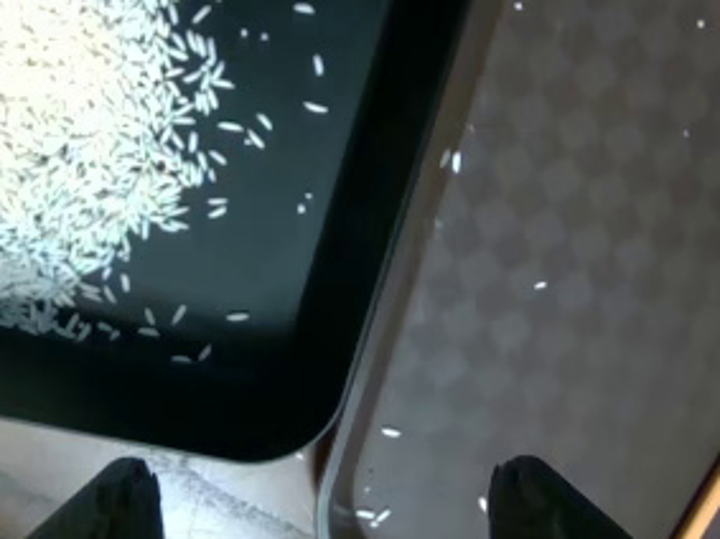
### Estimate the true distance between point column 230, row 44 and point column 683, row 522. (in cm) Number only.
24.0

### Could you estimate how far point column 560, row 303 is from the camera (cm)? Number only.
28.4

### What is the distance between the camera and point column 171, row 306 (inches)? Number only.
10.0

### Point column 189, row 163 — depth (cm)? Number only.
24.4

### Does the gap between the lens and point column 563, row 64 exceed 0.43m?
no

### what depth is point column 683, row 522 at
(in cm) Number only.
32.1

